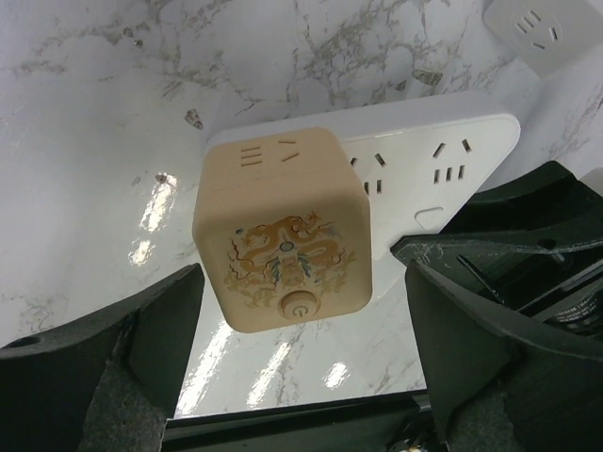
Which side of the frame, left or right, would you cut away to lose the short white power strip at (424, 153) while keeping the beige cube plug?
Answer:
Right
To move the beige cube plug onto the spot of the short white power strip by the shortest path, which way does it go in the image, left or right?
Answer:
Right
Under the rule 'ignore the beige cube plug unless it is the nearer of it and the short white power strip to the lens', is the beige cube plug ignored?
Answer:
No
